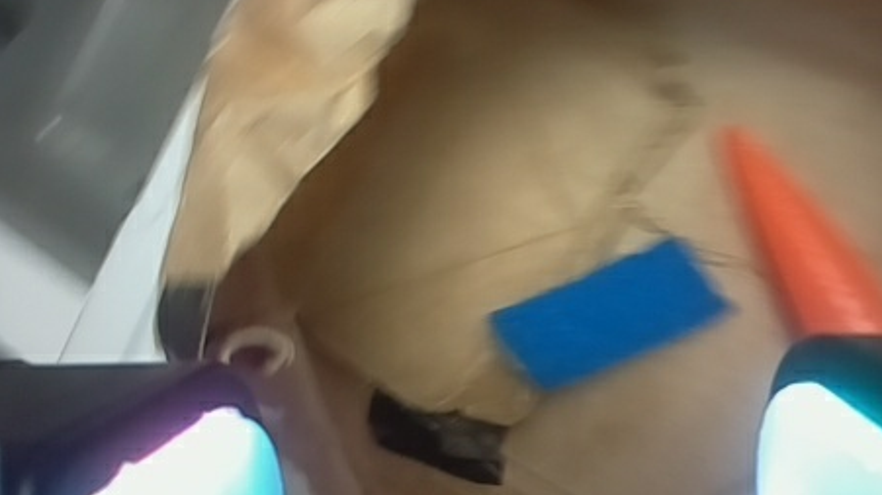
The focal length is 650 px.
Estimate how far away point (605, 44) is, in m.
0.222
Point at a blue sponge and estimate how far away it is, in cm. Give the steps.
Pixel: (575, 331)
Edge pixels: (593, 273), (629, 359)
Span in pixels = √((629 - 593)² + (359 - 273)²) = 93 px
Physical span ≈ 2.6 cm
Distance from the camera = focal length · physical span / span in pixels = 650 · 2.6 / 93 = 18.2 cm
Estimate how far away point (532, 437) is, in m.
0.208
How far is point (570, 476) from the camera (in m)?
0.204
